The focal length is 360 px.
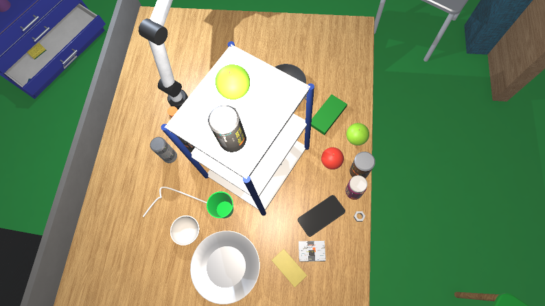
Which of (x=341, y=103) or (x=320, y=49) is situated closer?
(x=341, y=103)

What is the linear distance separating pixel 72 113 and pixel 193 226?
1569 mm

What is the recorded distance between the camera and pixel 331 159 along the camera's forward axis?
122.9 cm

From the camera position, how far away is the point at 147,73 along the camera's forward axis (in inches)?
58.04

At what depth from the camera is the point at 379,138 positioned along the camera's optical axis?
2146 millimetres

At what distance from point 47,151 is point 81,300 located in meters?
1.399

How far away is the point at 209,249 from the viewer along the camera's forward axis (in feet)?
3.990

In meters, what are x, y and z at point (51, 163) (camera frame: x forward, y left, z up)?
(2.232, 1.350, -0.064)

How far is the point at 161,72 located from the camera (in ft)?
3.996

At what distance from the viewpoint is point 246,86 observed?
0.863 metres

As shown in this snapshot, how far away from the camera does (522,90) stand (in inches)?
86.17

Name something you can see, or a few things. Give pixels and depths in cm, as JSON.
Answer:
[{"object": "plate", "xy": [224, 267], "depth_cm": 119.8}, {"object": "box", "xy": [328, 114], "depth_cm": 133.5}, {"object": "bowl", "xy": [184, 230], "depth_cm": 124.8}]

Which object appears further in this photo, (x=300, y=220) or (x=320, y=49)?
(x=320, y=49)

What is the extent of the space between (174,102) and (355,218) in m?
0.785

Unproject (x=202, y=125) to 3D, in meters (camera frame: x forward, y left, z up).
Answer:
(0.891, 0.172, 0.067)

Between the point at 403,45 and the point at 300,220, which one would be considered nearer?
the point at 300,220

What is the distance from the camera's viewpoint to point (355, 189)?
1150mm

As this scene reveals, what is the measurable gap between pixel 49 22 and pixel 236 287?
1979 millimetres
